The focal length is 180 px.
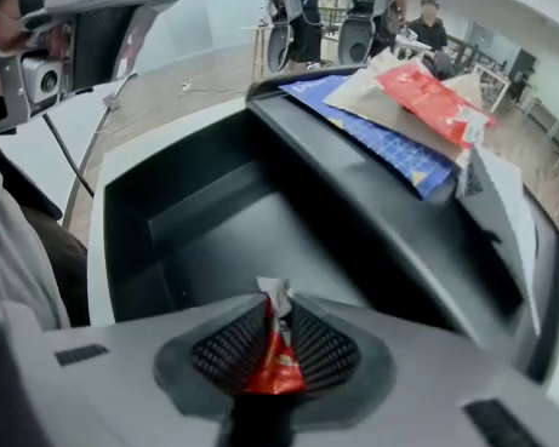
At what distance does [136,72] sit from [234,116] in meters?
5.73

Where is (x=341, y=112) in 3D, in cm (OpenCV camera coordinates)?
(3.9, -6.9, 9.8)

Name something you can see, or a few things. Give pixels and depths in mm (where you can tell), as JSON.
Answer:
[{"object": "black tray", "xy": [218, 217], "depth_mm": 150}, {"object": "small red packet", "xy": [278, 357]}]

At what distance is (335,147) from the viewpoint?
0.296ft

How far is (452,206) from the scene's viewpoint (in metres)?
0.07

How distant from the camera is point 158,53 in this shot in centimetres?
283.2

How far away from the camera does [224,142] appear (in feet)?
0.45

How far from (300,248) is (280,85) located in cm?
12.6

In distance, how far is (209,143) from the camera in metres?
0.13

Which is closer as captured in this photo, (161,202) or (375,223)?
(375,223)

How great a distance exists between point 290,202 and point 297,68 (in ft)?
6.56

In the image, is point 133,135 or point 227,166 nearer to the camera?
point 227,166

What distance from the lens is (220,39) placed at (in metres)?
3.09

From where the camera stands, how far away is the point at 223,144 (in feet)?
0.46

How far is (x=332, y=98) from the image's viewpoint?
0.334 ft

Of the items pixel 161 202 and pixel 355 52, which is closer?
pixel 161 202

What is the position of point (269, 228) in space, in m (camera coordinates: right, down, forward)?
(-0.007, 0.004, 0.142)

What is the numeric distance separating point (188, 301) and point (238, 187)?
103 mm
